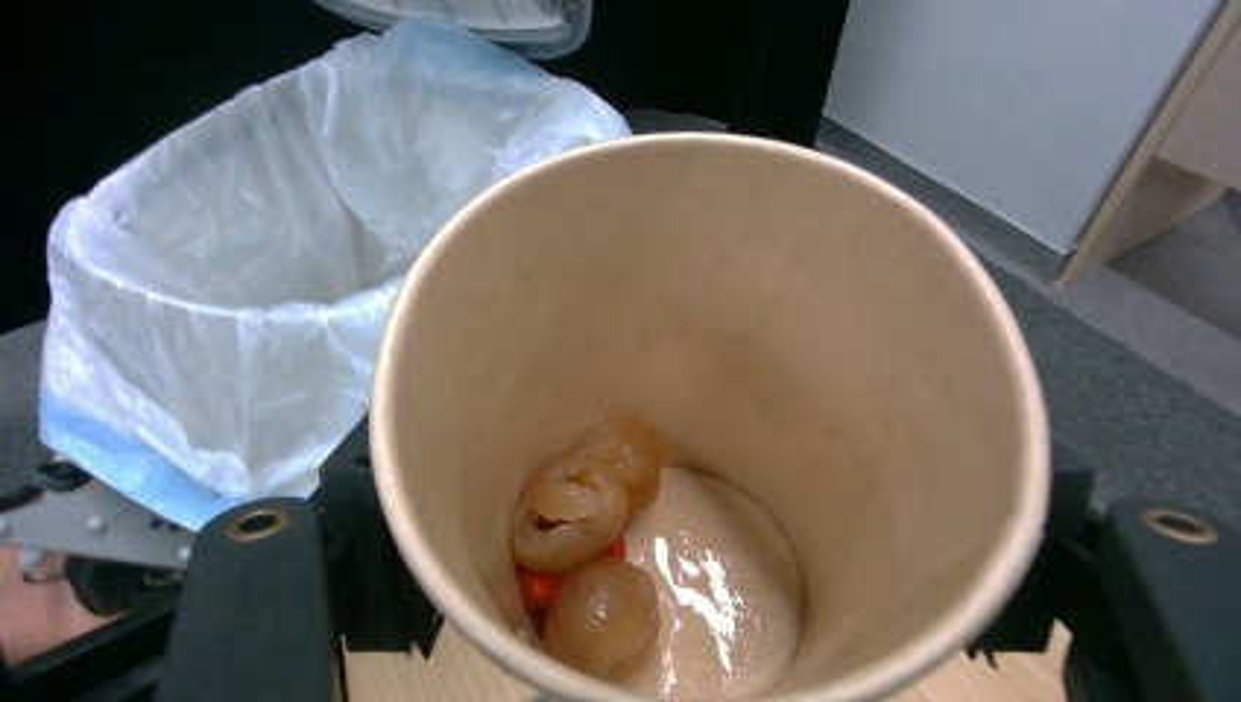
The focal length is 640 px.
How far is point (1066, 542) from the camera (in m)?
0.070
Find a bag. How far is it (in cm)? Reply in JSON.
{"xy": [235, 250], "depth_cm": 31.3}
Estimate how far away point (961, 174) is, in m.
1.525
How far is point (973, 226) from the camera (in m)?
1.534
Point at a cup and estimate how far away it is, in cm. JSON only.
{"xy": [695, 282], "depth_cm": 11.3}
